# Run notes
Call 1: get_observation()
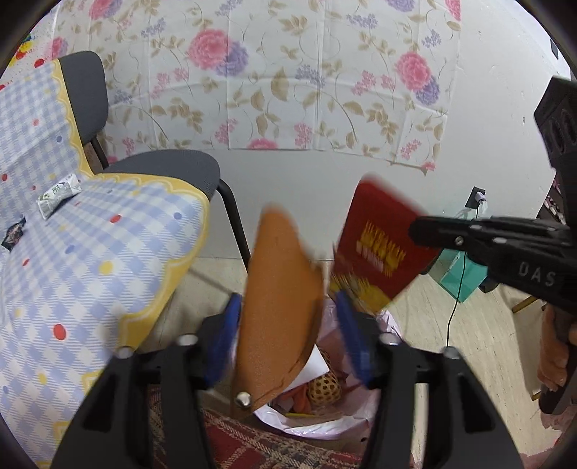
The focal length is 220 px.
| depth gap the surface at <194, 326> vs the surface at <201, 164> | 28.7cm |
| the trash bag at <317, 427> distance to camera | 21.8cm |
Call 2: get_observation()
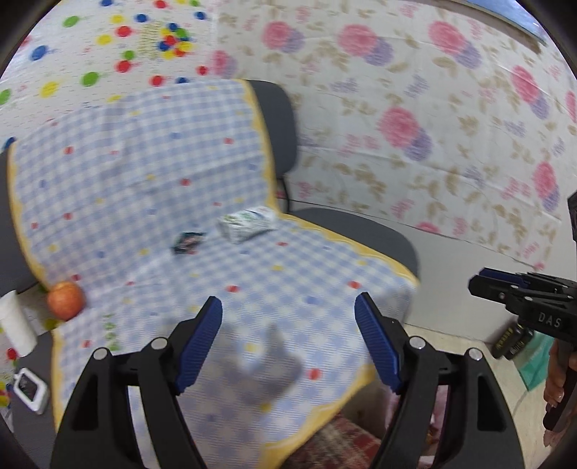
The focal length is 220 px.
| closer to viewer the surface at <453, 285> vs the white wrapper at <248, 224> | the white wrapper at <248, 224> |
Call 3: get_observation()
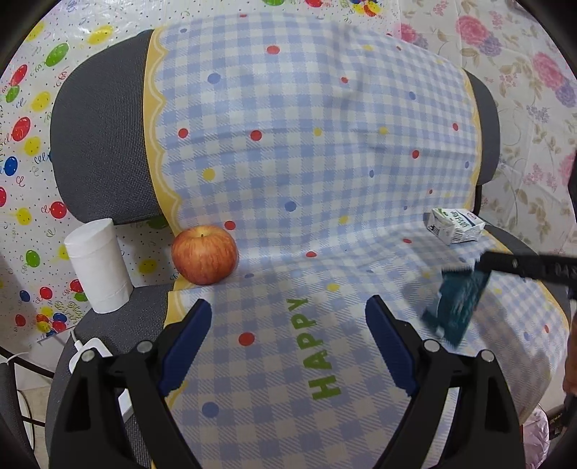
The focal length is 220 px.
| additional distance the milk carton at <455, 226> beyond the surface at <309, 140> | 6.2cm |
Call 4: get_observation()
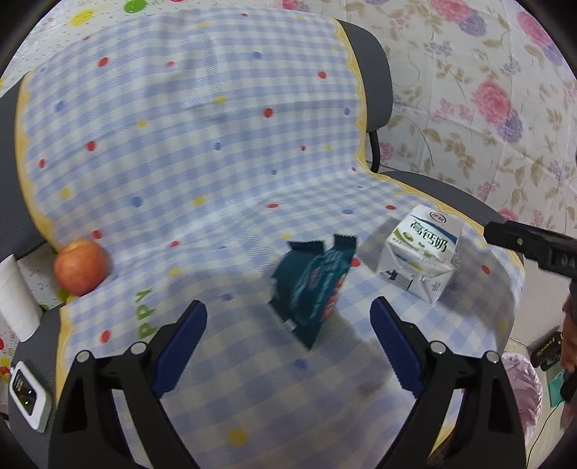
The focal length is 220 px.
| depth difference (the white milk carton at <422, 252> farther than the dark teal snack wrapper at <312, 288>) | 3.3cm |
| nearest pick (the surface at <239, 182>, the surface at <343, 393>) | the surface at <343, 393> |
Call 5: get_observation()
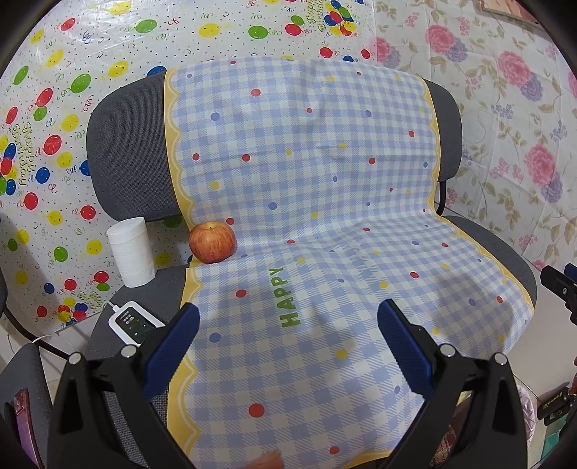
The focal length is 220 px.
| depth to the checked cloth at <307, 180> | 38.9cm |
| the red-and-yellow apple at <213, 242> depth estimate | 34.8cm |
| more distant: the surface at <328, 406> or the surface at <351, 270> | the surface at <351, 270> |
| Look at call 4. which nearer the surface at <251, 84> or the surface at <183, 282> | the surface at <183, 282> |
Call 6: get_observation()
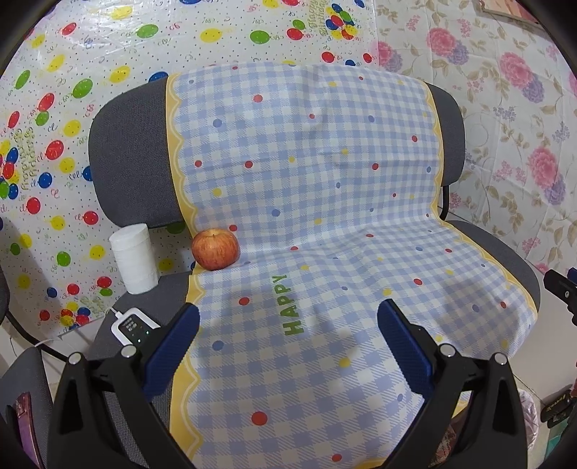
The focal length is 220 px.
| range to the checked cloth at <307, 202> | 40.4cm |
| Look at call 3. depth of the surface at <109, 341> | 17.4cm |
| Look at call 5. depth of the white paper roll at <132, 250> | 29.5cm |
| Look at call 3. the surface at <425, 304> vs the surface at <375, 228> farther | the surface at <375, 228> |
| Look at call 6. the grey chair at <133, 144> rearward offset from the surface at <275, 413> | 11.7cm |
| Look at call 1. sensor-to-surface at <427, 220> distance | 12.2cm |
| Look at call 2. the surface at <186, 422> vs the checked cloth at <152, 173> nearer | the surface at <186, 422> |
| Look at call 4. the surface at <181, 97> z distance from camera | 21.3cm |
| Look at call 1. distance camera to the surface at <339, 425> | 22.2cm |
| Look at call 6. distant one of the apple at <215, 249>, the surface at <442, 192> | the surface at <442, 192> |
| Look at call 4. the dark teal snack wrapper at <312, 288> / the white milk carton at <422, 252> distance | 10.9cm |
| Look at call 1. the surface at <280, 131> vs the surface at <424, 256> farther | the surface at <280, 131> |
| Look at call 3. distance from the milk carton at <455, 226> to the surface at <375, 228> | 15.1cm |
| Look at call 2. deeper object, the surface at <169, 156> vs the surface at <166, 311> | the surface at <169, 156> |
